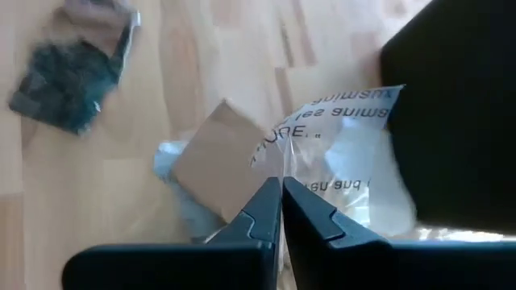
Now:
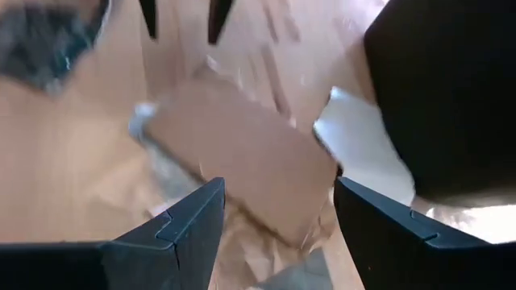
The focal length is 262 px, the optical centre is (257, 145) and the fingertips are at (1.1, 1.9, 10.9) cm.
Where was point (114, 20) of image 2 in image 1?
[134, 52]
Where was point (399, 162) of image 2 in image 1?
[402, 190]
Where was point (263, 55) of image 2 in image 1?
[277, 81]
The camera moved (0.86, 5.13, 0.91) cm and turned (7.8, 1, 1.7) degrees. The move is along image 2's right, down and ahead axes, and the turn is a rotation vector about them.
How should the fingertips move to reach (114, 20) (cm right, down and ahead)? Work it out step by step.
Match in image 1: (134, 52)
Lens distortion: small
Without the rotation = (134, 52) rotated by (-7.8, -1, -1.7) degrees = (131, 94)
Parallax in y = 94 - 20 = 74 px
Pixels from centre = 94 - 145 = -51 px
Depth = (focal length * move down - pixels from centre * move ahead) / parallax = (262 * 5.13 - (-51) * 0.91) / 74 = (1344.06 - (-46.41)) / 74 = 1390.47 / 74 = 18.8 cm
Right of the camera ~ -10.4 cm
Down from the camera ~ -9.1 cm
From the fingertips = (right, down, depth) - fingertips = (-10.4, -9.1, 18.8) - (1.1, 1.9, 10.9) = (-11.5, -11.0, 7.9) cm
Between the fingers? no
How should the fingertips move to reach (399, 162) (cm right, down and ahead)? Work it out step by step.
Match in image 1: (402, 190)
Lens distortion: small
Without the rotation = (402, 190) rotated by (-7.8, -1, -1.7) degrees = (402, 223)
Parallax in y = 223 - 162 = 61 px
Pixels from centre = 223 - 145 = 78 px
Depth = (focal length * move down - pixels from centre * move ahead) / parallax = (262 * 5.13 - 78 * 0.91) / 61 = (1344.06 - 70.98) / 61 = 1273.08 / 61 = 20.9 cm
Right of the camera = (x - centre x) * depth / focal length = (399 - 257) * 20.9 / 262 = 11.3 cm
Down from the camera = (y - centre y) * depth / focal length = (162 - 145) * 20.9 / 262 = 1.4 cm
From the fingertips = (right, down, depth) - fingertips = (11.3, 1.4, 20.9) - (1.1, 1.9, 10.9) = (10.2, -0.5, 10.0) cm
Between the fingers? no
